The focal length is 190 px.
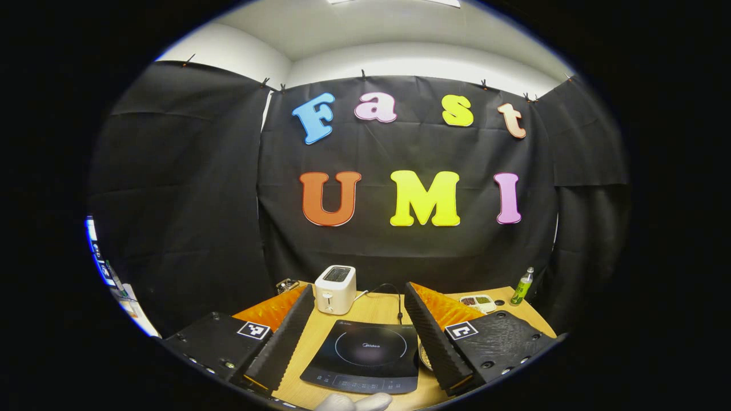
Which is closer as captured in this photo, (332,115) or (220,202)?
(220,202)

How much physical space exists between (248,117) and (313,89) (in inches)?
17.13

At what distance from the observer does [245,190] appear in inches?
30.74

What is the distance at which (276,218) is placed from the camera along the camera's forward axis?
874mm

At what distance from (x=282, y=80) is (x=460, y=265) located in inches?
70.58

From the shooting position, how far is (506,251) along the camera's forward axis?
0.710 metres

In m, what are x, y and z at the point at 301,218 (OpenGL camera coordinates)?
(-0.308, -0.053, -0.865)

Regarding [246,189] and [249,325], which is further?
[246,189]

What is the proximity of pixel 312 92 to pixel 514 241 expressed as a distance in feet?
4.892

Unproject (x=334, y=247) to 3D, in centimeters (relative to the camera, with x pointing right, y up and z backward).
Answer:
(-13.9, -20.9, -84.7)

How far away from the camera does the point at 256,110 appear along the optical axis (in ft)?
2.572

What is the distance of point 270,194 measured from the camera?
88.1cm

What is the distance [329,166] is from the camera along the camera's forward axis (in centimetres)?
85.4

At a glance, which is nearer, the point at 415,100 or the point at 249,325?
the point at 249,325

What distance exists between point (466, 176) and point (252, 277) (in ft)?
4.014

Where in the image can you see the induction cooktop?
(365, 357)

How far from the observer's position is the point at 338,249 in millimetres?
844

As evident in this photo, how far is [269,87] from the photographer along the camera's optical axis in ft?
2.701
